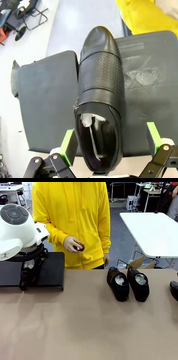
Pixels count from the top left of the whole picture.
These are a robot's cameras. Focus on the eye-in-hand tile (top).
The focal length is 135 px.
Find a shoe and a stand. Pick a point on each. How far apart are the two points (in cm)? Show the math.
Shoe: at (100, 78), depth: about 20.8 cm
Stand: at (152, 82), depth: about 25.3 cm
Gap in the image plane: about 9.8 cm
Depth gap = 25.3 - 20.8 = 4.5 cm
Distance = sqrt(gap in the image plane^2 + depth gap^2) = sqrt(9.8^2 + 4.5^2) = 10.8 cm
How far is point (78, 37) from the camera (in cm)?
167.3
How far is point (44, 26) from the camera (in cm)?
201.4
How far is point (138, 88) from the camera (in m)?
0.261
